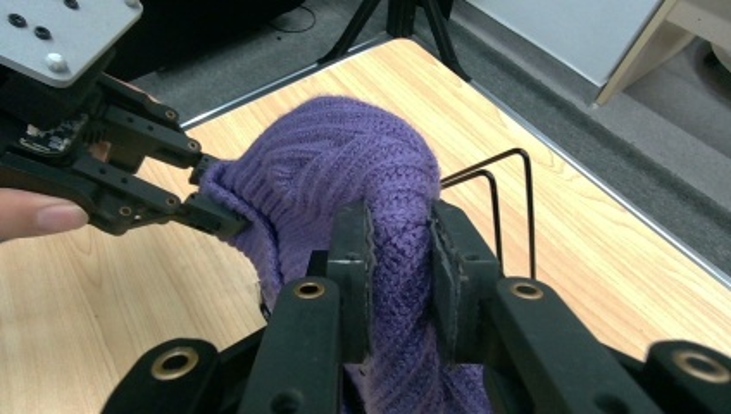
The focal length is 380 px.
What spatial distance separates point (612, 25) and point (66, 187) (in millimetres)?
1421

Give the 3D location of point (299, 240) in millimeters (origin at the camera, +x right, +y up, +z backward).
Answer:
(-31, -16, -174)

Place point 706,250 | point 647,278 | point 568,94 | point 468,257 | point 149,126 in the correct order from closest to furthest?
1. point 468,257
2. point 149,126
3. point 647,278
4. point 706,250
5. point 568,94

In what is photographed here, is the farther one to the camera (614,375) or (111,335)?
(111,335)

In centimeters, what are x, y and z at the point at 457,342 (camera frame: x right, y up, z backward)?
(1.9, -2.8, -7.8)

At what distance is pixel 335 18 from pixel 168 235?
1.51 meters

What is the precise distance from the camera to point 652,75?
138.7 centimetres

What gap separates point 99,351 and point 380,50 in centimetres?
46.9

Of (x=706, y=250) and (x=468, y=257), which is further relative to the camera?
(x=706, y=250)

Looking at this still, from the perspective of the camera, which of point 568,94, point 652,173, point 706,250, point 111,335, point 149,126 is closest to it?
point 149,126

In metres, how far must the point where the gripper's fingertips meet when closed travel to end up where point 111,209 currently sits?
0.14

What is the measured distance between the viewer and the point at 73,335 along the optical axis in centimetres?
31.7

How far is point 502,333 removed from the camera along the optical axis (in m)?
0.07

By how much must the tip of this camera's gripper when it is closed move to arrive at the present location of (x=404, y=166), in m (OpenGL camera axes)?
(0.003, 0.019, -0.001)

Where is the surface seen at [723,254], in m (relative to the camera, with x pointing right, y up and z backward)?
(0.964, -0.129, -1.003)

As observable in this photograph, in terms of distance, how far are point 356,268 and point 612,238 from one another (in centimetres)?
38.8

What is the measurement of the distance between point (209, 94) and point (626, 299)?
1.39 metres

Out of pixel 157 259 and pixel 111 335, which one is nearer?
pixel 111 335

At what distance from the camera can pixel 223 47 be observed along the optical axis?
149.7 centimetres

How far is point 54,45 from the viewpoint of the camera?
0.13m

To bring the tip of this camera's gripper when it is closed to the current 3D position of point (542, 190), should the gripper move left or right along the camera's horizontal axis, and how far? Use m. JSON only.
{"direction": "right", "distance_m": 0.182}

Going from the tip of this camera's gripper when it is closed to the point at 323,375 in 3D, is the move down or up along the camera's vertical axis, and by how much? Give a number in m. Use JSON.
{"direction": "down", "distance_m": 0.016}

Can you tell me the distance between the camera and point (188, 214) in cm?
20.2

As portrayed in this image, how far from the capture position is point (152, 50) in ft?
4.42

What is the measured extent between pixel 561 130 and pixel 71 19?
135.6 cm

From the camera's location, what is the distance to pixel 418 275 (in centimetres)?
9.0

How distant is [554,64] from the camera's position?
4.382ft
